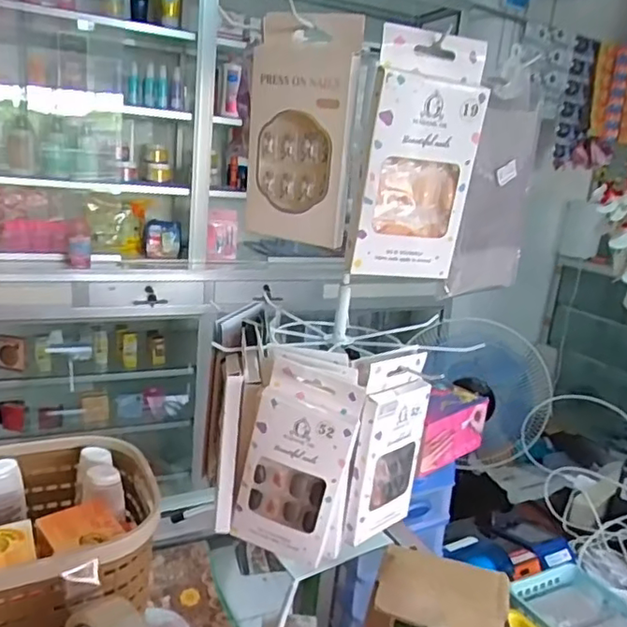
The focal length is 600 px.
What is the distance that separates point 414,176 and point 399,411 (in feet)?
0.574

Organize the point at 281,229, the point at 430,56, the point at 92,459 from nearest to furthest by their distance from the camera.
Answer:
the point at 430,56, the point at 281,229, the point at 92,459

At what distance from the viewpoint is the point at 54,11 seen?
174.4 cm

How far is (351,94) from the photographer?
0.360 meters

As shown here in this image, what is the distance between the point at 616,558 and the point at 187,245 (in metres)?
1.474

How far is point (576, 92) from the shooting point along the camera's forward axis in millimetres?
2458

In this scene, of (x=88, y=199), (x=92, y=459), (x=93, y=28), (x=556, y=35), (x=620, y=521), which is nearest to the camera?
(x=92, y=459)

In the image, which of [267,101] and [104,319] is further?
[104,319]

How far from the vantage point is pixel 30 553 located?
422 millimetres

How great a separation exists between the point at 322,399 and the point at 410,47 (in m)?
0.228

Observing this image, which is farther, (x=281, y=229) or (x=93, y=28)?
(x=93, y=28)

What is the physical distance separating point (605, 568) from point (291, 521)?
75.7 centimetres

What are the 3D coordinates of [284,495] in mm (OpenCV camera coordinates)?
(-21, 129, 429)

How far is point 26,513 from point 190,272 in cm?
148.2

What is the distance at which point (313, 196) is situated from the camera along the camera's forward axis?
392 millimetres

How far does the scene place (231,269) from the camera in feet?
6.609

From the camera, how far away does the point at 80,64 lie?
1.678m

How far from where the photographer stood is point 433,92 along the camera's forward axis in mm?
346

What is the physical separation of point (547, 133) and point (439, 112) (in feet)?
7.839

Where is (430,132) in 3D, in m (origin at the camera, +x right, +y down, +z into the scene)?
(0.069, -0.107, 0.356)

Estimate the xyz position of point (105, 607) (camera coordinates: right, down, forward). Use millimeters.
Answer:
(-127, 179, 367)

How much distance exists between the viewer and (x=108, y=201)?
191.3 centimetres
